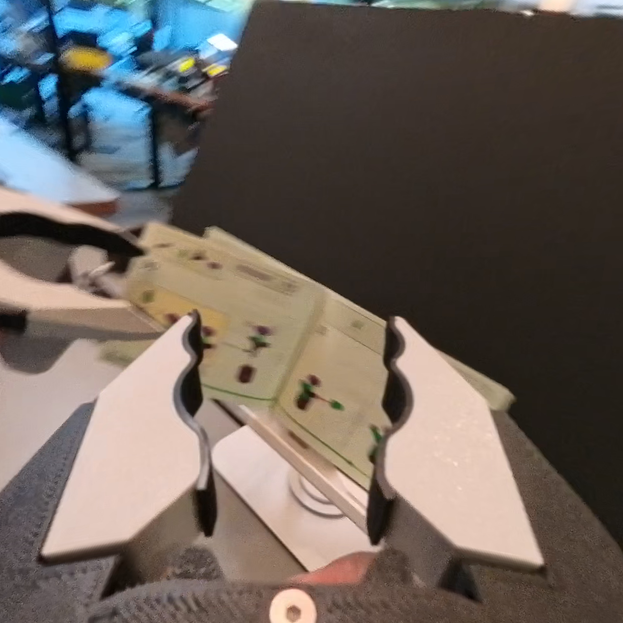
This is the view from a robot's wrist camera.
- estimated depth of point x=248, y=199: 32.7cm
- range to point x=286, y=259: 30.2cm
- line length point x=248, y=199 to point x=457, y=87: 16.5cm
- point x=215, y=311 range from camera: 26.3cm
- measured distance point x=286, y=259 to point x=370, y=92: 12.4cm
- lens-to-point x=415, y=275 distance: 25.1cm
- point x=195, y=127 depth: 333.1cm
- distance between point x=415, y=275 and point x=215, y=311: 13.5cm
